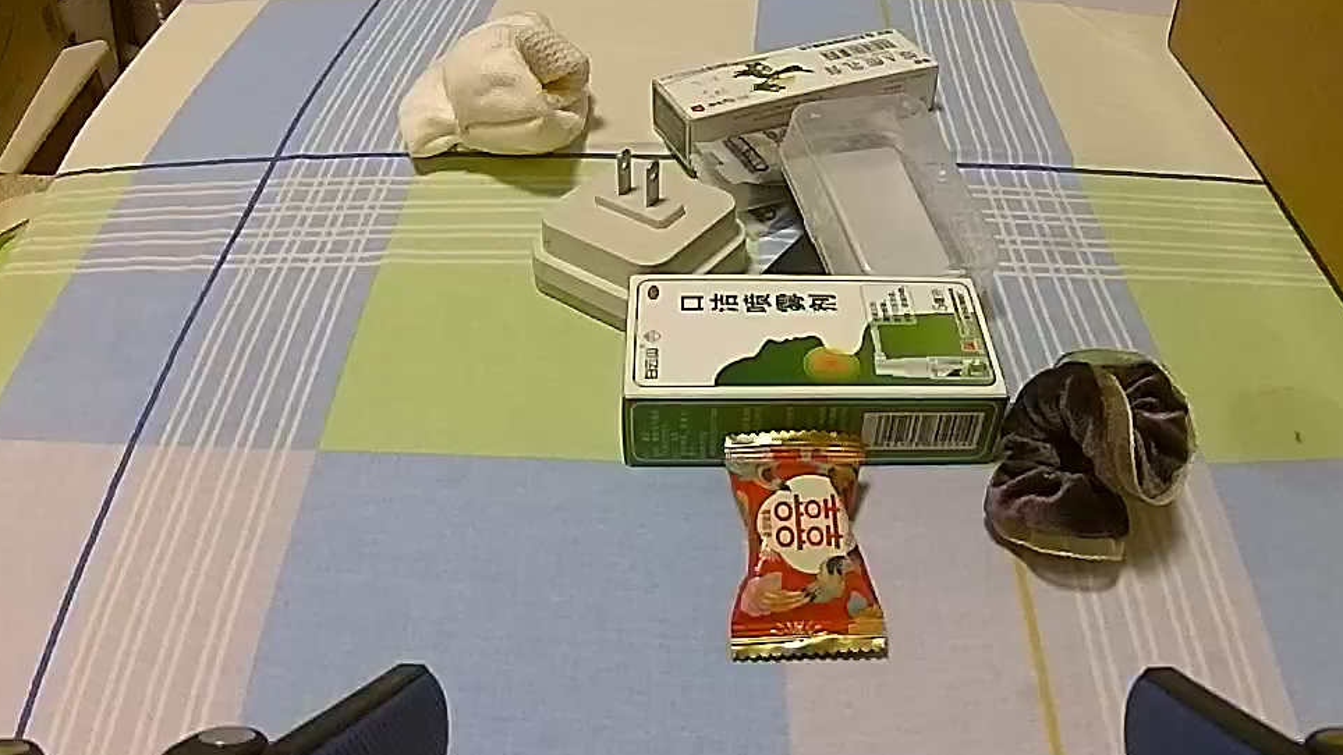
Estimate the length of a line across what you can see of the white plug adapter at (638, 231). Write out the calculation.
Actual size ≈ 7.5 cm
Edge pixels: (537, 281), (724, 190)
Size in pixels = √((724 - 537)² + (281 - 190)²) = 208 px
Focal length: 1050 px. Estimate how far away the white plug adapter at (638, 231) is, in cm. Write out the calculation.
Distance from the camera = focal length × actual size / size in pixels = 1050 × 7.5 / 208 = 37.9 cm
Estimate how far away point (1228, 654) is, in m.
0.284
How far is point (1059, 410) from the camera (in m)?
0.292
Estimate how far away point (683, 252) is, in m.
0.353
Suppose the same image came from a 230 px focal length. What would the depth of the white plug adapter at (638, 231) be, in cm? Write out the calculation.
Distance from the camera = focal length × actual size / size in pixels = 230 × 7.5 / 208 = 8.3 cm
